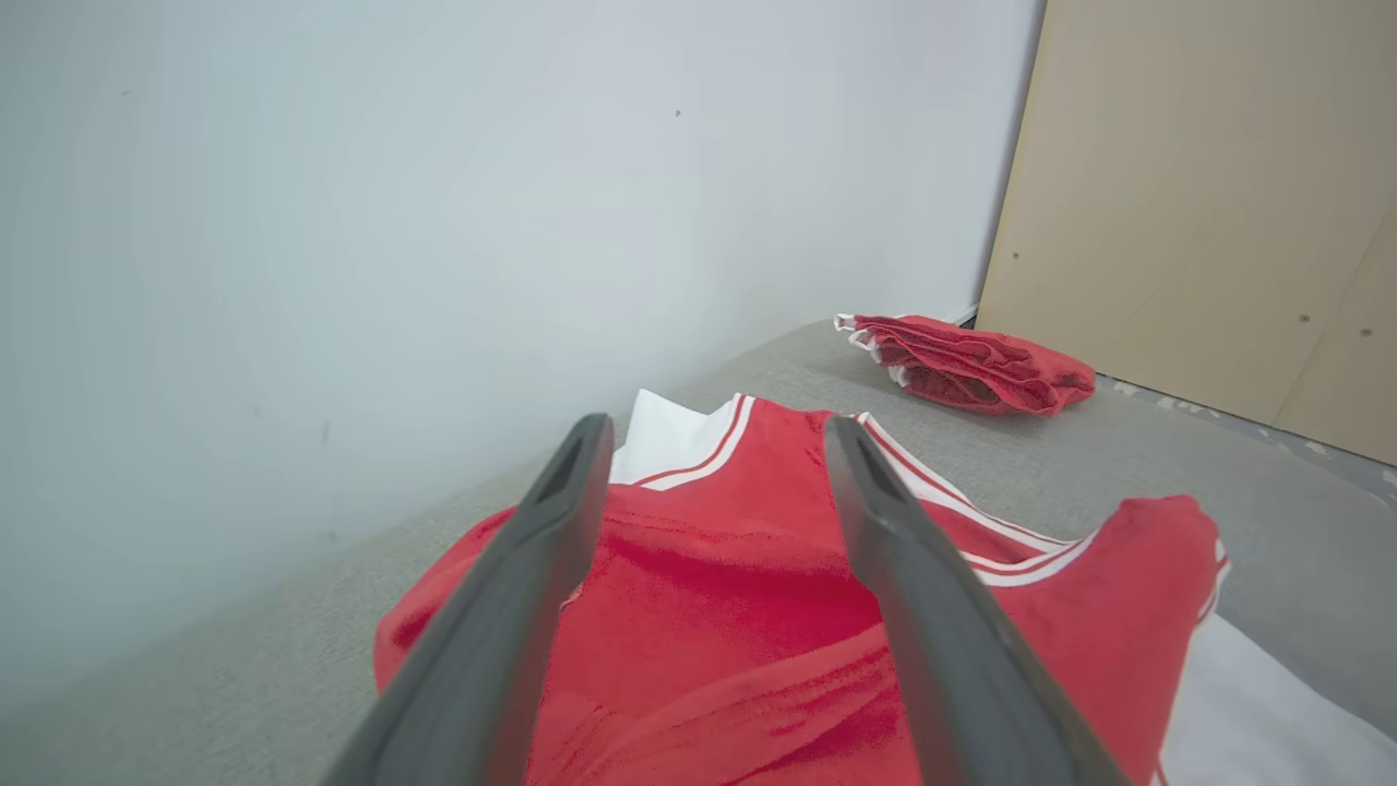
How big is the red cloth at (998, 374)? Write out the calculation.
Actual size ~ 18.1 cm
Endpoints: (854, 343), (1090, 395)
Size in pixels = sqrt((1090 - 854)**2 + (395 - 343)**2) = 242 px
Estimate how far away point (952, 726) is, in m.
0.058
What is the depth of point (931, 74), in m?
0.813
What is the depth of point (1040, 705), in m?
0.053
